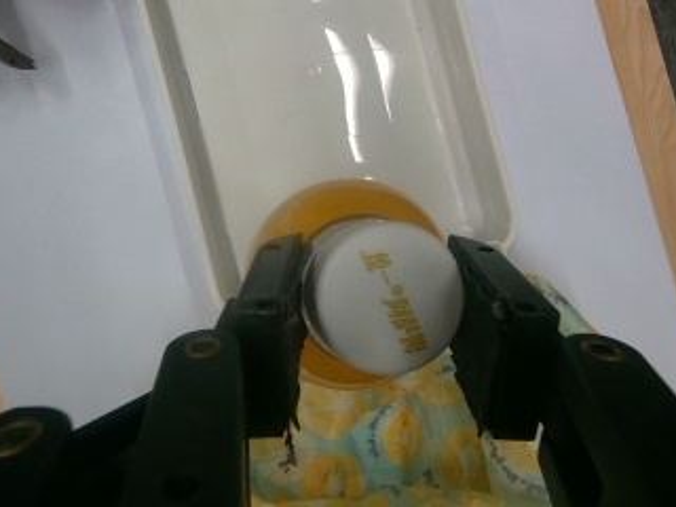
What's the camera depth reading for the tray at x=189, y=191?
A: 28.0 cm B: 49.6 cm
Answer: A
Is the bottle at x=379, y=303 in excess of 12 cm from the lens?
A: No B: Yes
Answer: A
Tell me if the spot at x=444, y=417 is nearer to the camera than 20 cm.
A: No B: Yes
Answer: A
